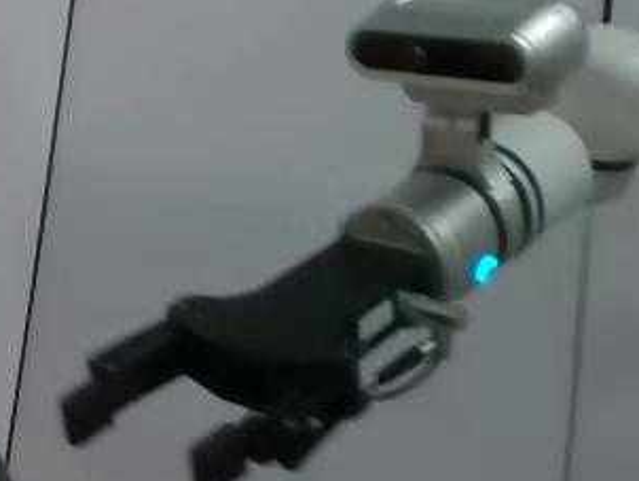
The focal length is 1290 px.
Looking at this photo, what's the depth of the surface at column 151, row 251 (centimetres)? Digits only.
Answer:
86.6
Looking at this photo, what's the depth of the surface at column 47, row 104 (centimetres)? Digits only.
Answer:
86.7
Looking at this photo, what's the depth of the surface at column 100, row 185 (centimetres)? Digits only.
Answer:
86.7
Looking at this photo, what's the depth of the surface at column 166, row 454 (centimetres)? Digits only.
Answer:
87.3
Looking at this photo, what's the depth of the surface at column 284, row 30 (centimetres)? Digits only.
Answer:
85.5
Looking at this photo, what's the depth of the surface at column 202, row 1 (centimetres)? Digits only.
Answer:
86.1
